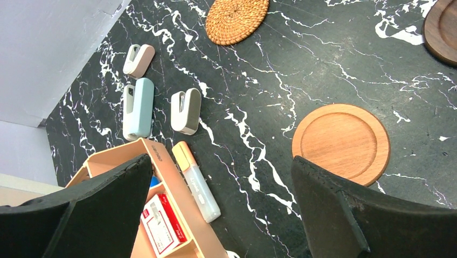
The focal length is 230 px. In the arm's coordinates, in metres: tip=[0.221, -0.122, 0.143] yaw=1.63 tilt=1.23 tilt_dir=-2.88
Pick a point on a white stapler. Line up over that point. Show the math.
White stapler: at (186, 101)
Going straight down, the gripper lands at: (281, 177)
Gap right in the picture: about -0.120 m
Gap up in the picture: about 0.108 m
Picture right, in the arm's axes = (cos(yaw), sin(yaw)) = (cos(1.63), sin(1.63)) = (-0.059, 0.998)
Picture up, in the arm's axes = (-sin(yaw), cos(yaw)) = (-0.998, -0.059)
Move = gap right * picture right + gap up * picture up = -0.120 * (-0.059, 0.998) + 0.108 * (-0.998, -0.059) = (-0.101, -0.126) m
Goal = tip + move = (0.221, -0.122) + (-0.101, -0.126) = (0.120, -0.248) m
Distance to move = sqrt((-0.101)^2 + (-0.126)^2) = 0.161 m
Lined up to begin with (within 0.02 m)? 0.161 >= 0.02, so no
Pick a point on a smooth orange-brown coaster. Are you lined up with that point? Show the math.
Smooth orange-brown coaster: at (340, 140)
Going straight down, the gripper lands at: (281, 177)
Gap right in the picture: about 0.065 m
Gap up in the picture: about 0.033 m
Picture right, in the arm's axes = (cos(yaw), sin(yaw)) = (cos(1.63), sin(1.63)) = (-0.059, 0.998)
Picture up, in the arm's axes = (-sin(yaw), cos(yaw)) = (-0.998, -0.059)
Move = gap right * picture right + gap up * picture up = 0.065 * (-0.059, 0.998) + 0.033 * (-0.998, -0.059) = (-0.037, 0.063) m
Goal = tip + move = (0.221, -0.122) + (-0.037, 0.063) = (0.184, -0.059) m
Distance to move = sqrt((-0.037)^2 + 0.063^2) = 0.073 m
Lined up (within 0.02 m)? 0.073 >= 0.02, so no
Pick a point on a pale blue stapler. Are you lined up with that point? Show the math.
Pale blue stapler: at (138, 93)
Going straight down, the gripper lands at: (281, 177)
Gap right in the picture: about -0.221 m
Gap up in the picture: about 0.146 m
Picture right, in the arm's axes = (cos(yaw), sin(yaw)) = (cos(1.63), sin(1.63)) = (-0.059, 0.998)
Picture up, in the arm's axes = (-sin(yaw), cos(yaw)) = (-0.998, -0.059)
Move = gap right * picture right + gap up * picture up = -0.221 * (-0.059, 0.998) + 0.146 * (-0.998, -0.059) = (-0.133, -0.229) m
Goal = tip + move = (0.221, -0.122) + (-0.133, -0.229) = (0.088, -0.351) m
Distance to move = sqrt((-0.133)^2 + (-0.229)^2) = 0.265 m
Lined up (within 0.02 m)? 0.265 >= 0.02, so no
